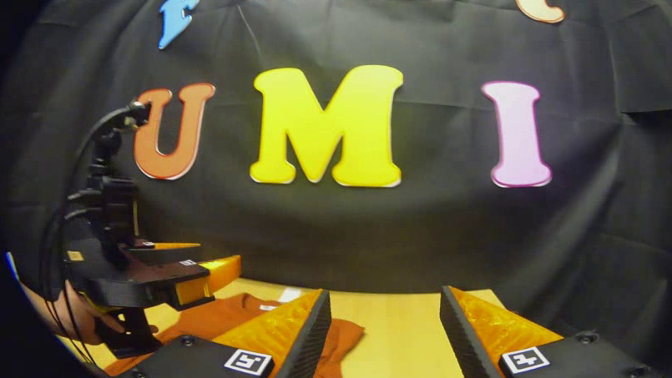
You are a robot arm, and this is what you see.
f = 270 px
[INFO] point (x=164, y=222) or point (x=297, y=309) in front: point (x=297, y=309)
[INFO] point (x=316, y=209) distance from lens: 60.3 cm
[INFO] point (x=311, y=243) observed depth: 63.5 cm
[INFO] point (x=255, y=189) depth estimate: 62.1 cm
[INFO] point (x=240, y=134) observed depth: 61.4 cm
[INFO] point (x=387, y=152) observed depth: 56.2 cm
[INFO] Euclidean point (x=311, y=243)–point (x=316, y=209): 10.2 cm
